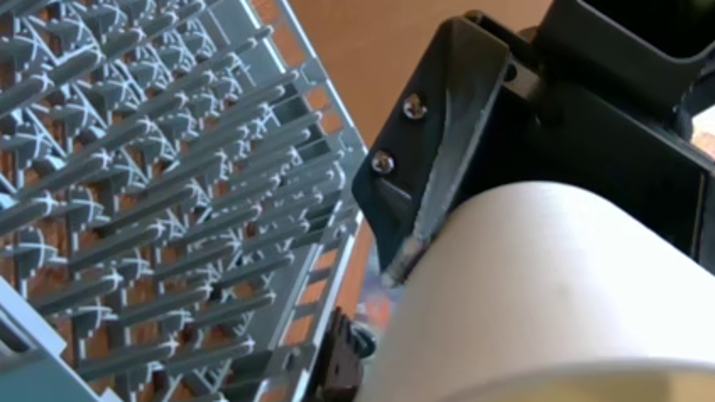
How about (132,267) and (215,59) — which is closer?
(132,267)

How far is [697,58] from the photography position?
5.95 inches

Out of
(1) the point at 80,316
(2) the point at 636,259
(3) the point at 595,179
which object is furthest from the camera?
(1) the point at 80,316

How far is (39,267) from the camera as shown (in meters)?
0.339

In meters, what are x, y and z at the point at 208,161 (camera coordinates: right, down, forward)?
(-0.135, -0.035, 0.509)

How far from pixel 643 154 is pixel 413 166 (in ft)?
0.231

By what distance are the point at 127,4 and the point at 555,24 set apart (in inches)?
17.19

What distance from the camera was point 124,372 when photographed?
0.375 metres

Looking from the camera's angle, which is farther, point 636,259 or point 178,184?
point 178,184

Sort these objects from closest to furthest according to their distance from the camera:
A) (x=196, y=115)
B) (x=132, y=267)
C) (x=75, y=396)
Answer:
(x=75, y=396) → (x=132, y=267) → (x=196, y=115)

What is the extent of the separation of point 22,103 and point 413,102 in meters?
0.255

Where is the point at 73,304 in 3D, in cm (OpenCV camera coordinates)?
(-16.5, 6.1, 32.2)

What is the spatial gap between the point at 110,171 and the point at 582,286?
408 millimetres

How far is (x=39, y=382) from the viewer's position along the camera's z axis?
0.846 ft

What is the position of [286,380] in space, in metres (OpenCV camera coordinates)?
(-0.054, 0.139, 0.419)

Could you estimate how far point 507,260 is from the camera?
0.094 m

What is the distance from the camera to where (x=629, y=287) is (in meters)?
0.077

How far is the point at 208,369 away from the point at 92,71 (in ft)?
0.833

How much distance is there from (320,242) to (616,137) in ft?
1.406

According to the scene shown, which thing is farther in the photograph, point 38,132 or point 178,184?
point 178,184

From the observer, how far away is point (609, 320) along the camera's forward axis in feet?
0.221

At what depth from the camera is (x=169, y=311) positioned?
39.9 centimetres

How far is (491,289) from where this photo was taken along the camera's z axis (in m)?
0.087
